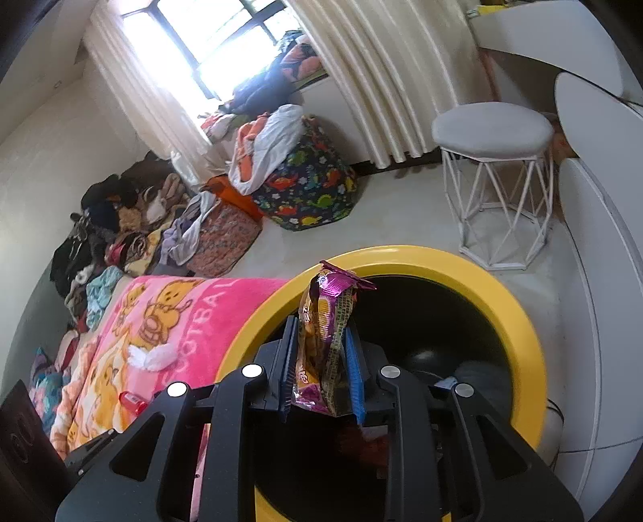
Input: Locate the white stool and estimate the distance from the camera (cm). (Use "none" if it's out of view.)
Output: column 496, row 132, 39.6 centimetres
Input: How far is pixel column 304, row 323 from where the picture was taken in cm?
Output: 11.3 centimetres.
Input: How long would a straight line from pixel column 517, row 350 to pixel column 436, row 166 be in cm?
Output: 126.7 centimetres.
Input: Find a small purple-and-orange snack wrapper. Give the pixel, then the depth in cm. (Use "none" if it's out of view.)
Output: column 327, row 321, 11.0 centimetres
